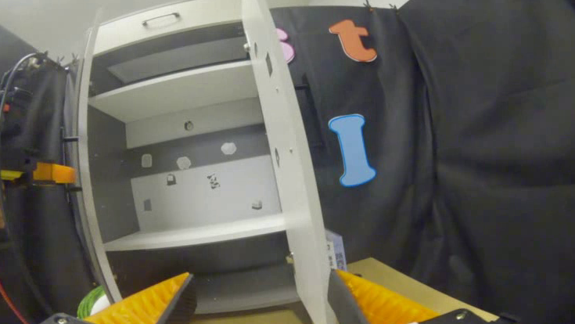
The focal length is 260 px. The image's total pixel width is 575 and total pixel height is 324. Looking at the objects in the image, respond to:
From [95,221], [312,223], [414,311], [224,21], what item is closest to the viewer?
[414,311]

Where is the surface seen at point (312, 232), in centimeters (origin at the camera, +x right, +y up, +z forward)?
(2.5, -7.6, 22.8)

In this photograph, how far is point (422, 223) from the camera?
0.683m

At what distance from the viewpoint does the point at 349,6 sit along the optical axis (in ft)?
2.307

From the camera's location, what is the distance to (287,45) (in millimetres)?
669

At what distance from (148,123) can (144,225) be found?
293 millimetres

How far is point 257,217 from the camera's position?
55.0 cm

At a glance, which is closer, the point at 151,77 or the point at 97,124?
the point at 97,124

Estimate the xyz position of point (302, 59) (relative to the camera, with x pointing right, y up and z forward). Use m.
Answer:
(0.049, 0.332, 0.665)

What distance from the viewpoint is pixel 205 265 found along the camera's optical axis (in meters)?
0.560

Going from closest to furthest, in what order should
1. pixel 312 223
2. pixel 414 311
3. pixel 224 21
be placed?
pixel 414 311 → pixel 312 223 → pixel 224 21

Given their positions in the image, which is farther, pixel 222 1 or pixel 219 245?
pixel 219 245

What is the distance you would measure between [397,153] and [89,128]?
2.512 ft

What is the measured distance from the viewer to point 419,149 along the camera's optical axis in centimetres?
66.8

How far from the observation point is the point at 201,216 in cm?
55.9

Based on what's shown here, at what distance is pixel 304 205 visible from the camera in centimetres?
24.3

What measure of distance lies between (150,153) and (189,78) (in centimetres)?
25.2

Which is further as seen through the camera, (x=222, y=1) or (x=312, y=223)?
(x=222, y=1)

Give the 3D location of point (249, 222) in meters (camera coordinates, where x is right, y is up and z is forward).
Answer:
(-0.075, -0.140, 0.491)

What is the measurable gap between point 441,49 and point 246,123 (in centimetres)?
63.5

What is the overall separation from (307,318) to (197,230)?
30.2cm

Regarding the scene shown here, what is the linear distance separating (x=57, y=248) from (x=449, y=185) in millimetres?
1189

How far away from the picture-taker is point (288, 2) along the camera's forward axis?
1488mm
